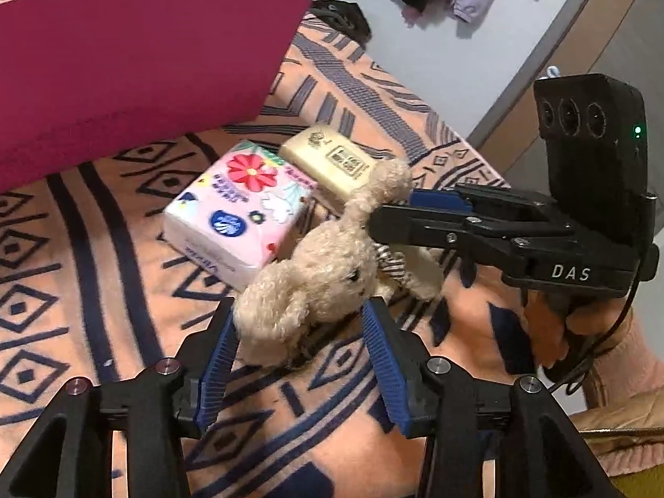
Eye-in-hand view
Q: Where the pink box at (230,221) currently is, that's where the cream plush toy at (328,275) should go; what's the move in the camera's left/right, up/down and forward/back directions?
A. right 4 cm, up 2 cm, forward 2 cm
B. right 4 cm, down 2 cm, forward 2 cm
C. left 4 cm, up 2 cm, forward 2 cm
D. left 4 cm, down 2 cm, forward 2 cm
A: C
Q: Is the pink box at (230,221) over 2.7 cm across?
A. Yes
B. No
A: A
